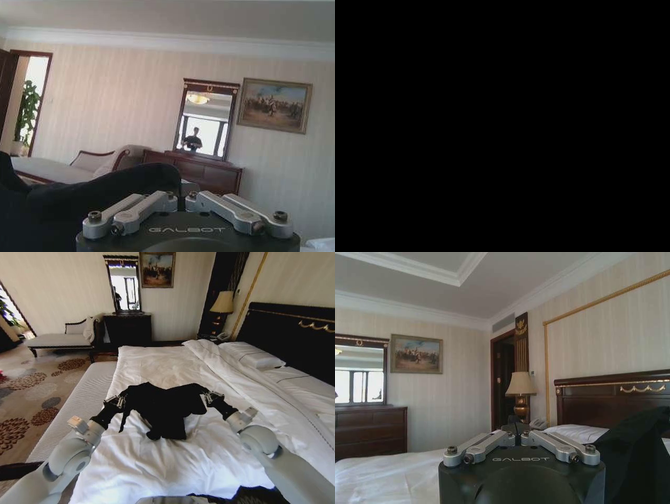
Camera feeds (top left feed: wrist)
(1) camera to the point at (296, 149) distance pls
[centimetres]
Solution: 331.1
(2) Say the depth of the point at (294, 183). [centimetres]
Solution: 327.8
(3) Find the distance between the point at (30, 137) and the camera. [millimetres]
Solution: 4599
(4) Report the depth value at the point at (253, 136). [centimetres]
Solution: 347.4
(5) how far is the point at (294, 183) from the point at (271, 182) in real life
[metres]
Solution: 0.251
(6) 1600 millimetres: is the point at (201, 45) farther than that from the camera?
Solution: yes
